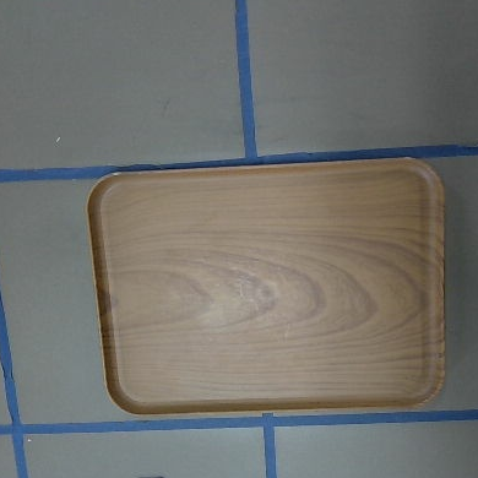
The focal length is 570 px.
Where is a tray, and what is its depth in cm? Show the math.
Pixel: (262, 284)
Endpoints: (96, 291), (444, 282)
Size in pixels = √((444 - 96)² + (291 - 282)²) = 348 px
True size ≈ 31.3 cm
Distance = focal length × true size / size in pixels = 570 × 31.3 / 348 = 51.3 cm
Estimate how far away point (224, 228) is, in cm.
50.6
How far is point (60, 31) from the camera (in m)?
0.483
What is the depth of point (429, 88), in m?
0.480
